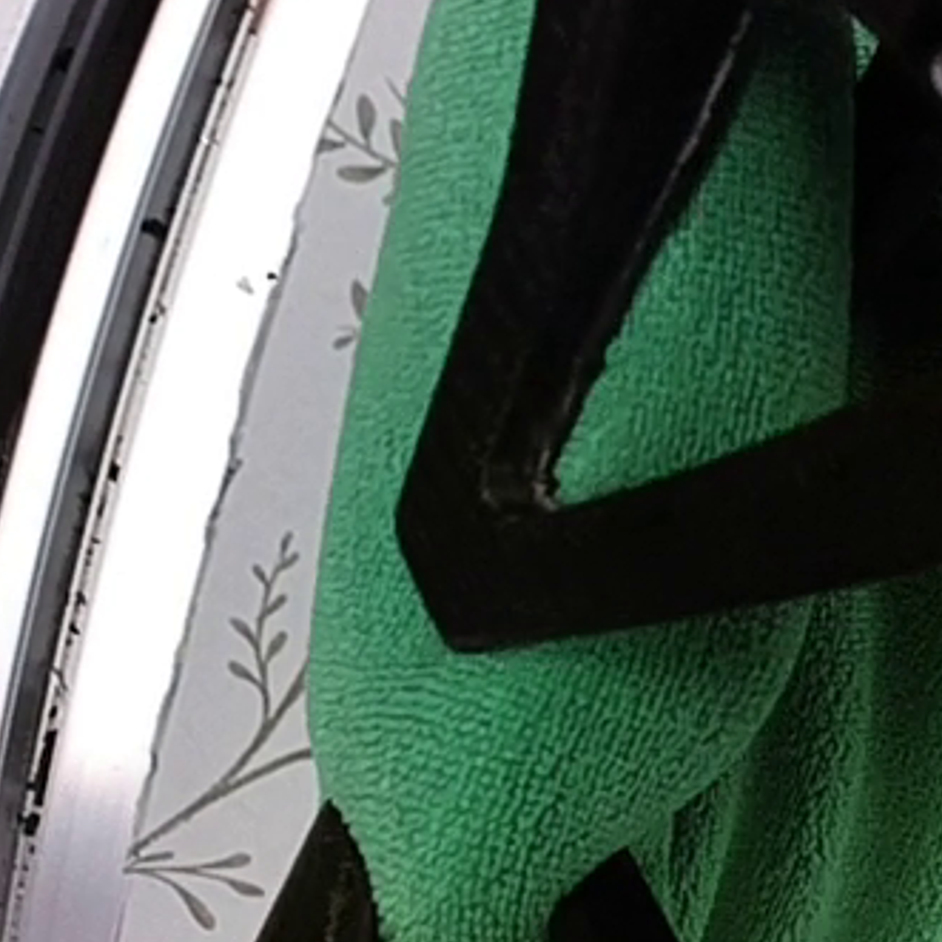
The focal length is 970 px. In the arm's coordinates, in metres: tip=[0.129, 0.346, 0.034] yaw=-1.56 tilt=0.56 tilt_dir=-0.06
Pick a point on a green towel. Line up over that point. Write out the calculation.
Green towel: at (932, 798)
Spot straight below the gripper: (464, 833)
Offset right in the image ≈ 0.059 m
Offset up in the image ≈ -0.006 m, after correcting for the viewing angle (in raw pixels, the point is above the landing spot)
Image right, in the arm's axes = (cos(yaw), sin(yaw)) = (cos(-1.56), sin(-1.56)) = (0.011, -1.000)
Image up, in the arm's axes = (-sin(yaw), cos(yaw)) = (1.000, 0.011)
Move = offset right × image right + offset up × image up = 0.059 × (0.011, -1.000) + (-0.006) × (1.000, 0.011) = (-0.005, -0.059) m
New position = tip + move = (0.129, 0.346) + (-0.005, -0.059) = (0.124, 0.287) m
Length of the move = √((-0.005)² + (-0.059)²) = 0.059 m
Lined up already (within 0.02 m)? 0.059 ≥ 0.02, so no
